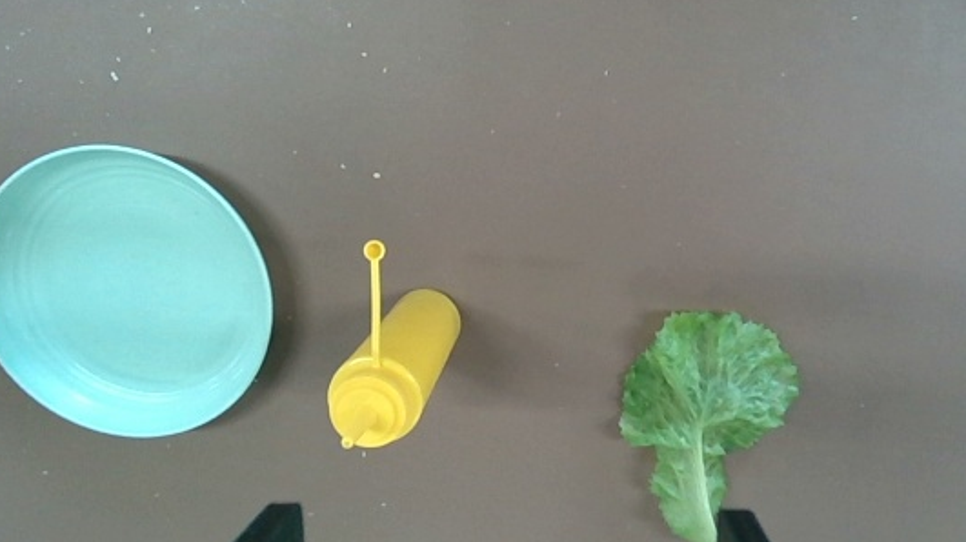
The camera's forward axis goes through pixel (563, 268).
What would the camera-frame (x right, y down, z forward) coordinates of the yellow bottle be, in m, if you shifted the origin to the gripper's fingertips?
-0.078, 0.000, 0.175
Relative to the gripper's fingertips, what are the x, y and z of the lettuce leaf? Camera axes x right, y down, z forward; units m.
0.110, 0.021, 0.313
